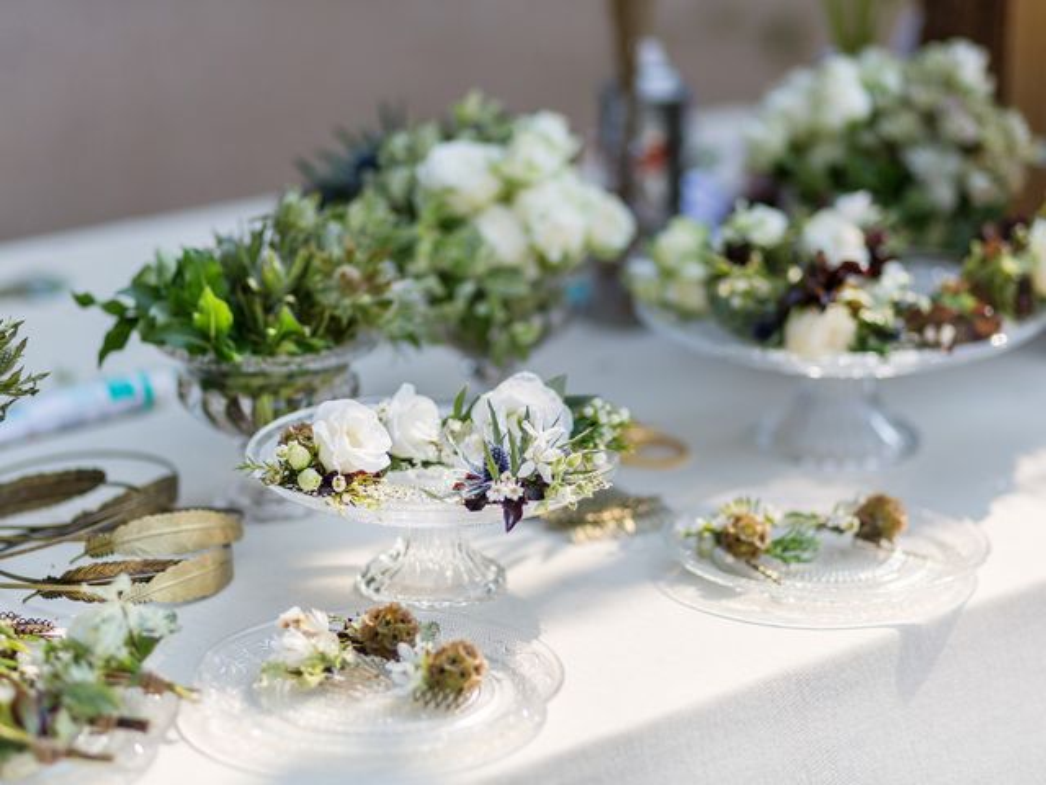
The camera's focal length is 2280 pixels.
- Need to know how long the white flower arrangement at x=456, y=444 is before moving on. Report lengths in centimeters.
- 22.4 centimeters or so.
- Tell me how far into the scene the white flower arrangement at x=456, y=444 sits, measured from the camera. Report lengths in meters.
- 1.360 meters or so.
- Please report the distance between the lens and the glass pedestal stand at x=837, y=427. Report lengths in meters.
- 1.678 meters or so.
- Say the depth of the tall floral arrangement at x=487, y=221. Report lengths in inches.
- Around 65.4 inches.
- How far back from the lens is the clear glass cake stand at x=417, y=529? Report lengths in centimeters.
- I'd say 141.5 centimeters.
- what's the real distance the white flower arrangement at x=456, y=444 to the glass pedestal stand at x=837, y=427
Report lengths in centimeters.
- I'd say 41.8 centimeters.
